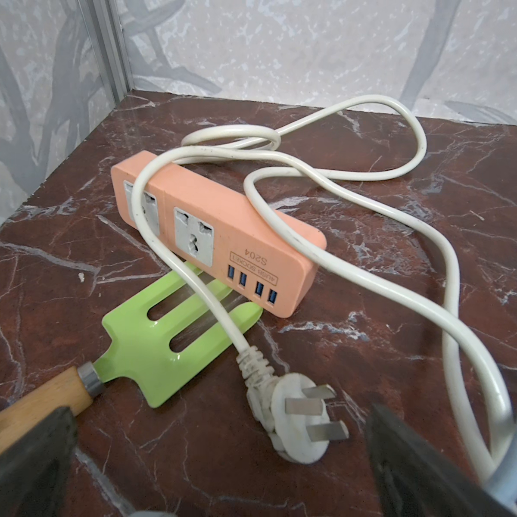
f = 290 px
In the image, the sideways direction toward the plug at (286, 401) for the gripper is right.
camera-frame move from the plug at (286, 401) to the power strip at (202, 218): 4.1 cm to the left, 8.4 cm up and 5.0 cm forward
